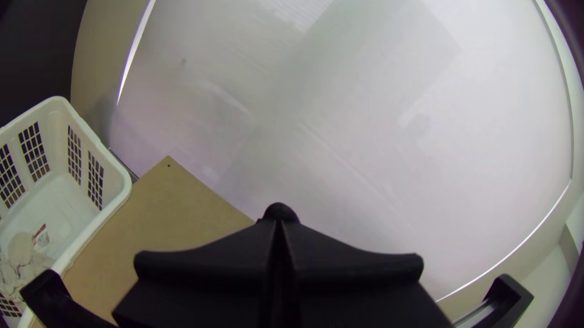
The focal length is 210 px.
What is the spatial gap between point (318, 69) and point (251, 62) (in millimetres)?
159

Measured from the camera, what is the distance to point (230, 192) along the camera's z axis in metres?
0.67

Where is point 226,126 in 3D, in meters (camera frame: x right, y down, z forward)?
(-0.138, -0.114, 0.554)

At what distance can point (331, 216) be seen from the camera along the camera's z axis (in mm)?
621

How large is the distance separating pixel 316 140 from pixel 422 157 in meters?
0.29

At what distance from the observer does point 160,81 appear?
530 millimetres

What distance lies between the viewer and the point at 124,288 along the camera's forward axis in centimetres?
23.7

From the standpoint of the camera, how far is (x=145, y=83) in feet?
1.79

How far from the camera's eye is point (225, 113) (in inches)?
21.13

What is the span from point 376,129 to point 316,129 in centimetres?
14.8

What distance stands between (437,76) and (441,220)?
46.7 cm

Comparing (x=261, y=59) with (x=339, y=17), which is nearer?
(x=339, y=17)

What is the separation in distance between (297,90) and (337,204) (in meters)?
0.34

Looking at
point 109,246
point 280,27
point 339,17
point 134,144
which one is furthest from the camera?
point 134,144

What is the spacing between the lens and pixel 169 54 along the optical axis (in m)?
0.48

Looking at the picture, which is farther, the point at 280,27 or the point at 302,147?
the point at 302,147

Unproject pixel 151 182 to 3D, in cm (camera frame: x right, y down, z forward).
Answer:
(-28.0, 3.3, 40.8)

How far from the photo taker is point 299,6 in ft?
1.19

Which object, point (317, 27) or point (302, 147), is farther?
point (302, 147)

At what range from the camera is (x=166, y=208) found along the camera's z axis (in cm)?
39.6

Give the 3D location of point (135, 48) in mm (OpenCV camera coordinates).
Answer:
(-468, -395, 493)

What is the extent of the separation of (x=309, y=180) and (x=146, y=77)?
0.61 meters

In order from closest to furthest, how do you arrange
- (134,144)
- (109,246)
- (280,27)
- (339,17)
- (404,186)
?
(109,246)
(339,17)
(280,27)
(404,186)
(134,144)
